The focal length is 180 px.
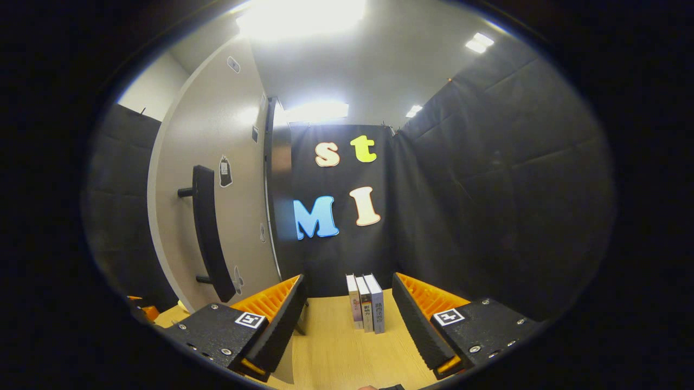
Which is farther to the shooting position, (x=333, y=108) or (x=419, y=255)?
(x=333, y=108)

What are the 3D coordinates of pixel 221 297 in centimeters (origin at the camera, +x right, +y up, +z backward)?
(-11.2, -10.0, -10.0)

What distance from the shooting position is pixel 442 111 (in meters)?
0.701

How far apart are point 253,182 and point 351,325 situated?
0.655 metres

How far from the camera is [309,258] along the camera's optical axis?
101.4 cm

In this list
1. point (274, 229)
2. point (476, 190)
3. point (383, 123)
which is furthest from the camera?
point (383, 123)

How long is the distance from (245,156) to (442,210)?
2.788 ft

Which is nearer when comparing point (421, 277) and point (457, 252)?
point (457, 252)

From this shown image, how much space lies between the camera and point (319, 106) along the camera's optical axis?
241.5 cm

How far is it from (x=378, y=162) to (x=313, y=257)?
2.884ft

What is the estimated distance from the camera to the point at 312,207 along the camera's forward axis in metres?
1.109

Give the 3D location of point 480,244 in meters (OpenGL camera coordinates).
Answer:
(0.540, -0.207, -0.527)

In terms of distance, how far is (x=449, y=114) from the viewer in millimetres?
654

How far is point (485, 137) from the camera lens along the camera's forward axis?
483 millimetres

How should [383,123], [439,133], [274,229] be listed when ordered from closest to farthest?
[274,229]
[439,133]
[383,123]

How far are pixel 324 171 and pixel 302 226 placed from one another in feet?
1.488

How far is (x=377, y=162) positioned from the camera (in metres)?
1.241

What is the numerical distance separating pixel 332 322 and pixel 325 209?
2.511 feet

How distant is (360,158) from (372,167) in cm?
11.6

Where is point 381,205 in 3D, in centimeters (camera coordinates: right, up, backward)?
(23.3, -4.5, -112.5)

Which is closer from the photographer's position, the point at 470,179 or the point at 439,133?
the point at 470,179

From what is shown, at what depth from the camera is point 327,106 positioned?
244.2 cm

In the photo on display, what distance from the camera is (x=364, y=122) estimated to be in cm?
291.6
